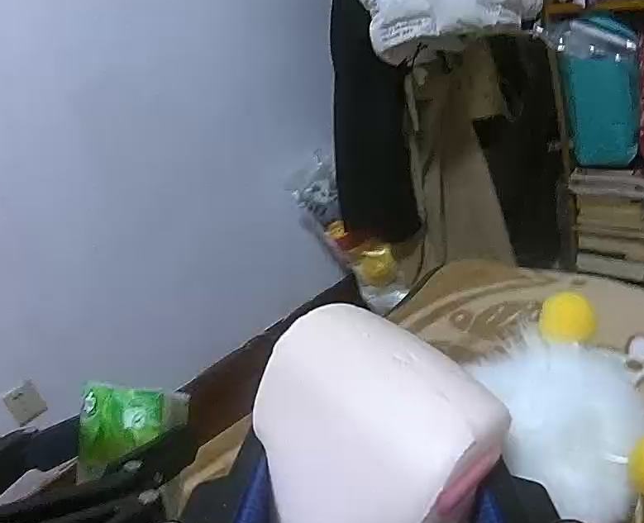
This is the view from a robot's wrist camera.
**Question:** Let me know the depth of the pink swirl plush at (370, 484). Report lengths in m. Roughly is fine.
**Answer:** About 0.09 m.

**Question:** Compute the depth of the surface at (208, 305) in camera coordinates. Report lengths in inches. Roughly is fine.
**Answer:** Close to 50 in.

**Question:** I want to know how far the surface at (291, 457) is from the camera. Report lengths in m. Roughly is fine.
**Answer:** Maybe 0.10 m.

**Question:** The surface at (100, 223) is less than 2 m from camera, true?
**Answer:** Yes.

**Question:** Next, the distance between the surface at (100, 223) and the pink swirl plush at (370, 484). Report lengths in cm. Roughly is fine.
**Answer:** Looks like 112 cm.

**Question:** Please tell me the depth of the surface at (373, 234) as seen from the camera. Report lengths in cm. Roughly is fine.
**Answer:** Depth: 125 cm.

